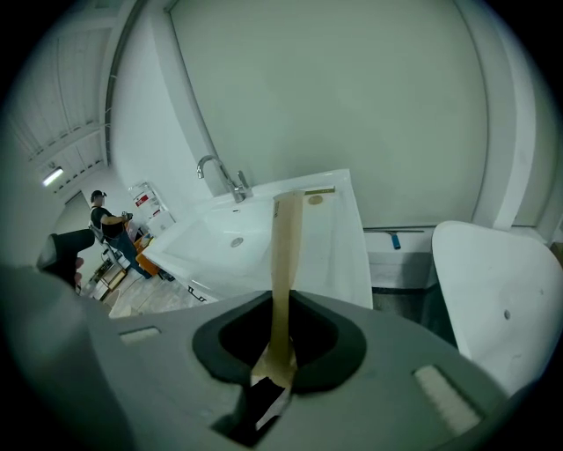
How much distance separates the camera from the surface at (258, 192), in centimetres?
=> 62.8 centimetres, roughly.
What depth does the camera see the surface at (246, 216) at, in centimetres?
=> Somewhere near 60.5 centimetres.
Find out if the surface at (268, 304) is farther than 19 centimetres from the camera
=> no
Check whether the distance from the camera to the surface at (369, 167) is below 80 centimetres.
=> yes
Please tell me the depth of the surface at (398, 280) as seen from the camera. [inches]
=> Around 23.6 inches.
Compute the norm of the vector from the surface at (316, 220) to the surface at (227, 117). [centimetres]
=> About 72.4 centimetres, straight-line.
